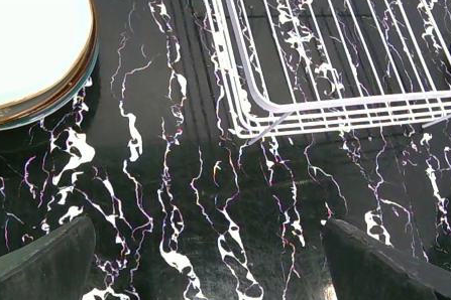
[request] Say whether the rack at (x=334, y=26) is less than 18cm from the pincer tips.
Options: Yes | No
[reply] No
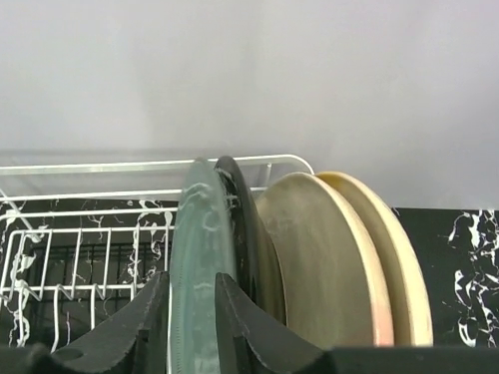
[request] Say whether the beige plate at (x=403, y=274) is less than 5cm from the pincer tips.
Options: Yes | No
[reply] No
